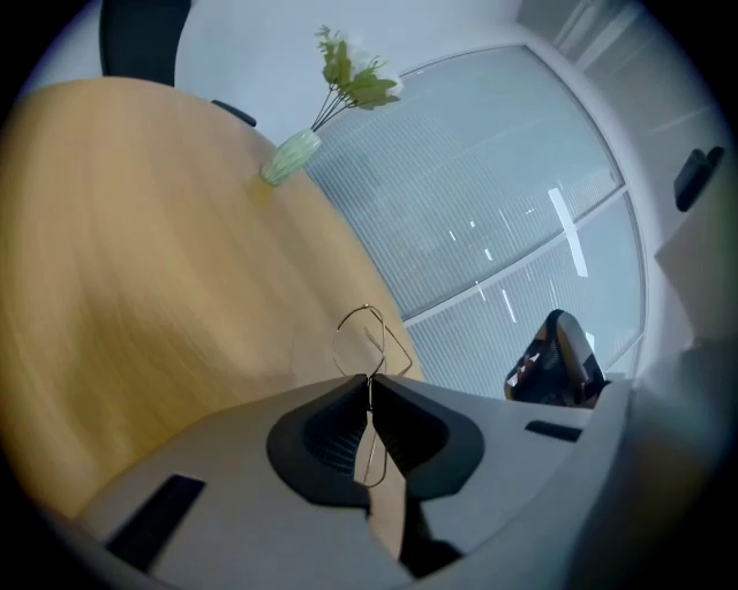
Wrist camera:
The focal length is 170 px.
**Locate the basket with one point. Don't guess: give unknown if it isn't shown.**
unknown

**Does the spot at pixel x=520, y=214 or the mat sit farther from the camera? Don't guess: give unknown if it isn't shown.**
unknown

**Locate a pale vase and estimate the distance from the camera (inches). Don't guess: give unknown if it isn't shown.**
x=290, y=156, 9.8 inches

